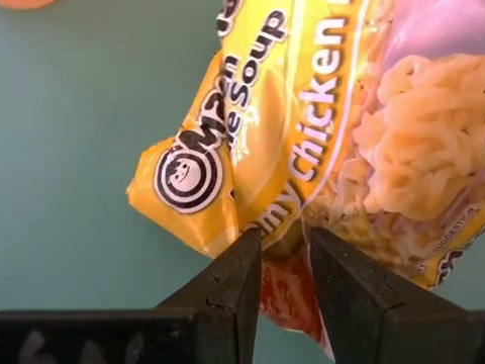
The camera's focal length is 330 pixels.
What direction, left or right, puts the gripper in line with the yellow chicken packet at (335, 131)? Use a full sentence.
Horizontally, the yellow chicken packet at (335, 131) is offset from the gripper to the right.

